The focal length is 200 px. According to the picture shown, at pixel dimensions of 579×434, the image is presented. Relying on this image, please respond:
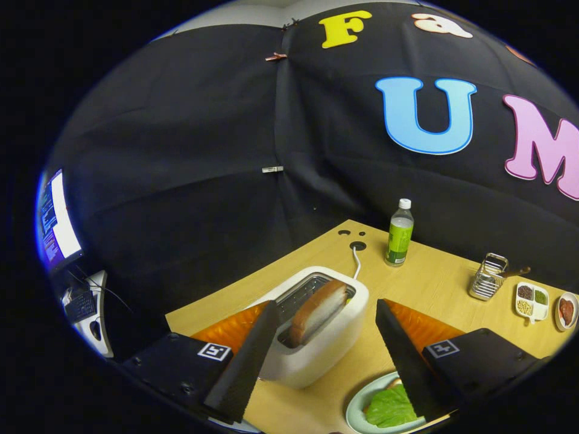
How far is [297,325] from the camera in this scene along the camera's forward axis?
5.79 inches

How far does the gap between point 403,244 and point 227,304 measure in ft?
1.584

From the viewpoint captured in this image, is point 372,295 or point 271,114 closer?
point 372,295

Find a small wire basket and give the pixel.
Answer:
(487,279)

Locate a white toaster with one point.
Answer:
(325, 343)

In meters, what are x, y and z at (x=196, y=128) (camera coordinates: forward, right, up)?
(0.633, -0.380, 0.389)

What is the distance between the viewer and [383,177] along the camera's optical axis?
0.649 m

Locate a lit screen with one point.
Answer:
(58, 220)

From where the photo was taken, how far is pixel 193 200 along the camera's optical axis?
2.357ft

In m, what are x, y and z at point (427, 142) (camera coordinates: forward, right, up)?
(0.465, 0.415, 0.280)

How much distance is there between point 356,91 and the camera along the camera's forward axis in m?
0.574

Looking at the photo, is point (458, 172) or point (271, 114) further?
point (271, 114)

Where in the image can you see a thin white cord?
[358, 267]

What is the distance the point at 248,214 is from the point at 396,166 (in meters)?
0.650

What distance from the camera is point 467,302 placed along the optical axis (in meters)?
0.283

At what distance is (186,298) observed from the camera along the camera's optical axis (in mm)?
760

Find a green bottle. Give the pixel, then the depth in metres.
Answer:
(399, 234), 0.449 metres

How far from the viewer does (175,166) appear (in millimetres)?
638

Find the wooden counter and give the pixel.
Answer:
(439, 283)

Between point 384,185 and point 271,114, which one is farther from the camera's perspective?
point 271,114

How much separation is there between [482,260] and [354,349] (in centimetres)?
56.7

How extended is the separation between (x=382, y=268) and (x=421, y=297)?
155mm

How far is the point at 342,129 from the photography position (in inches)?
27.74
